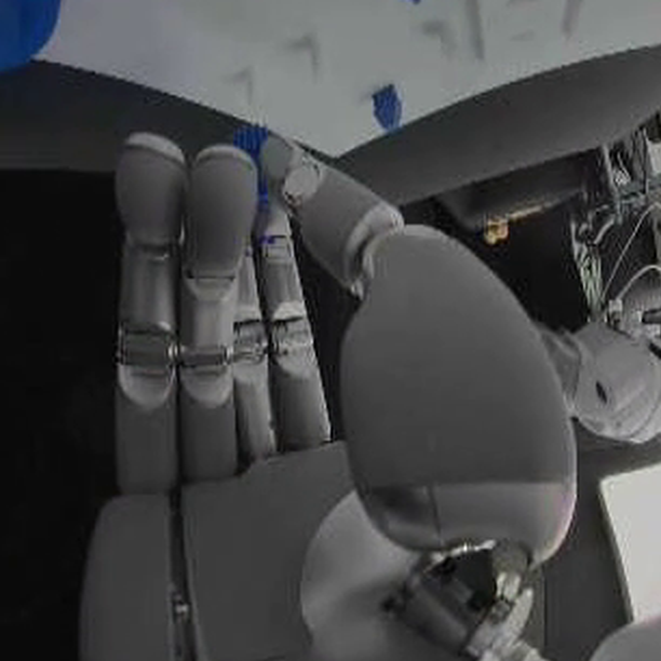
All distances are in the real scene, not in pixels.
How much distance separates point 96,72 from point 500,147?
480mm

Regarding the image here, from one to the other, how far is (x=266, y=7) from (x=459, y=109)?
0.219 metres

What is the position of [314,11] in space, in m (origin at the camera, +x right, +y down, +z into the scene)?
(-0.008, -0.119, 0.102)

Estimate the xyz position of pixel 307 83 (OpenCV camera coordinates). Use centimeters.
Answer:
(-1.5, -12.5, 15.7)

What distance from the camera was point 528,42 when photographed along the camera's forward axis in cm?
12.4

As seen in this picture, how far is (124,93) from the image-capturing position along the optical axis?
0.388 feet

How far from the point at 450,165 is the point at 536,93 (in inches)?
8.24

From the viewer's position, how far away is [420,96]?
0.632ft

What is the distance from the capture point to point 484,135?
12.05 inches

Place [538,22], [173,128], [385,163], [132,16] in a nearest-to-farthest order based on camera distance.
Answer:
[132,16] → [538,22] → [173,128] → [385,163]

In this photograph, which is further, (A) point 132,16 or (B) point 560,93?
(B) point 560,93

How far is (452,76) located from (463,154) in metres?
0.237

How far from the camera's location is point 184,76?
0.398 feet

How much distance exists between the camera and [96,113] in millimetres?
121

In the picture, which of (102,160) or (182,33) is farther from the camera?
(102,160)

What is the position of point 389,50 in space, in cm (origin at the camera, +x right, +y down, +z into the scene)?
(3.6, -13.2, 13.7)

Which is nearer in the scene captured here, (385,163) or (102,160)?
(102,160)

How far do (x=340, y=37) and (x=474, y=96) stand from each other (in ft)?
0.538

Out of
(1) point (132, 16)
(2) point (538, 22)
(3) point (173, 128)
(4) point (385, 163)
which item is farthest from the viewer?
(4) point (385, 163)

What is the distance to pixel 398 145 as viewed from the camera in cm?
30.8

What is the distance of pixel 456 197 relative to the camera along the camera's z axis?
1.149 metres

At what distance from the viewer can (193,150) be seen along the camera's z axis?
20.3 cm

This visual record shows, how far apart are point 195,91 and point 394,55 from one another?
4.85 inches
